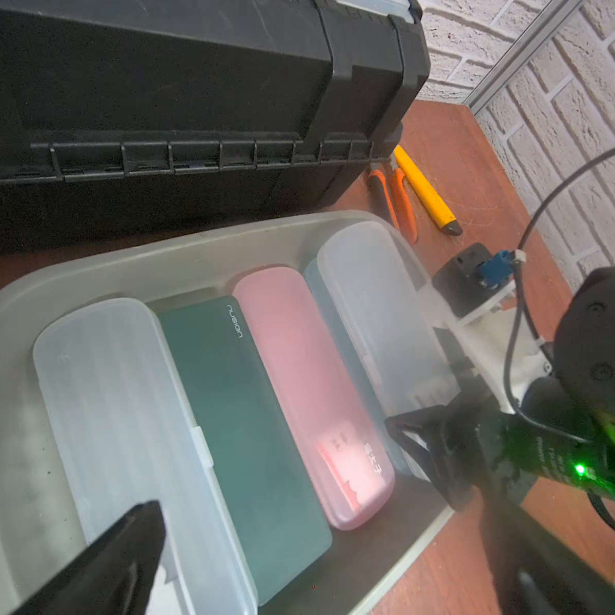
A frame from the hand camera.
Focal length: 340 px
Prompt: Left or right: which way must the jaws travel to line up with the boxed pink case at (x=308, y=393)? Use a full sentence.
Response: Relative to my fingers, the boxed pink case at (x=308, y=393) is on my left.

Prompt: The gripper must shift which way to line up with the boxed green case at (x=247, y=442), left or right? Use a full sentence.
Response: To reach the boxed green case at (x=247, y=442), the hand has to go left.

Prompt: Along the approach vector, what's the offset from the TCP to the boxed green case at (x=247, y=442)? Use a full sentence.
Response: In the pointing direction, the distance still to close between the jaws and the boxed green case at (x=247, y=442) is 12.5 centimeters.

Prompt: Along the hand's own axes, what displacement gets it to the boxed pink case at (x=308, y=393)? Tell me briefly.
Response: Go 1.5 centimeters left, 10.5 centimeters down and 18.0 centimeters forward.

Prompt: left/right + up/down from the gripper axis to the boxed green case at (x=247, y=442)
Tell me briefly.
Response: It's 5.8 centimeters left and 10.3 centimeters down.

